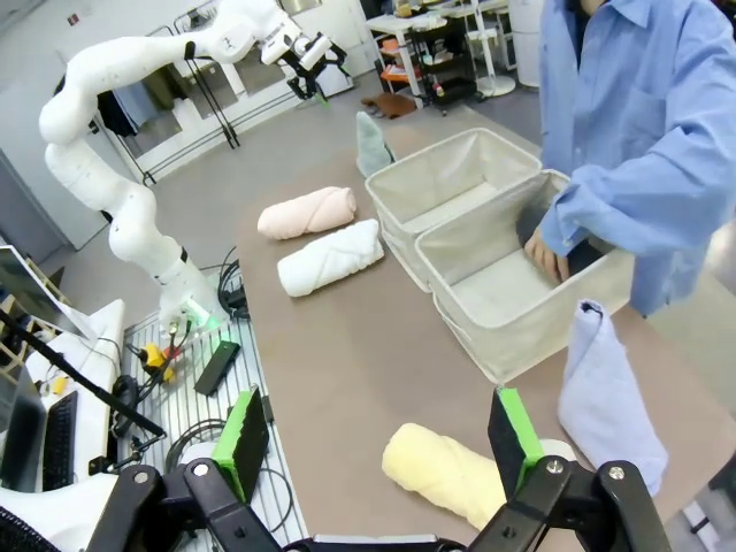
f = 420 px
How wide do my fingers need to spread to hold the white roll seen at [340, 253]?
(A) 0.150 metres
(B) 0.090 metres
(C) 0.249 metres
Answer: B
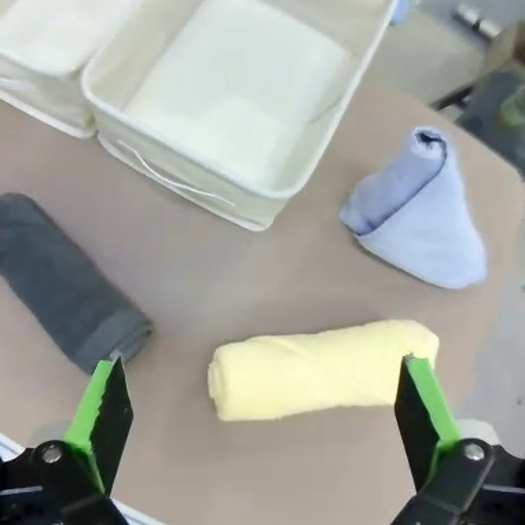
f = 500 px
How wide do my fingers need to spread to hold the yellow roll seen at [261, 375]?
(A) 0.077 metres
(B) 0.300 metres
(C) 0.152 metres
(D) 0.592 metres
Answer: A
